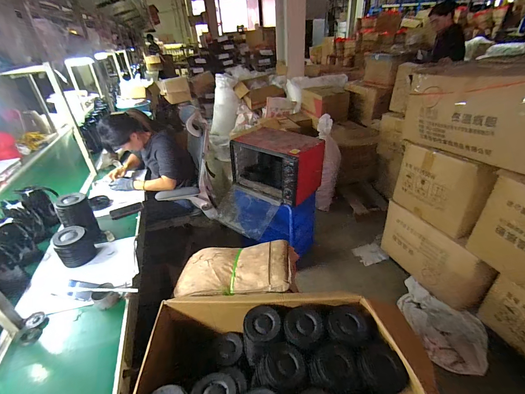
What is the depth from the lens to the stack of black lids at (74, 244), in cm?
107.3
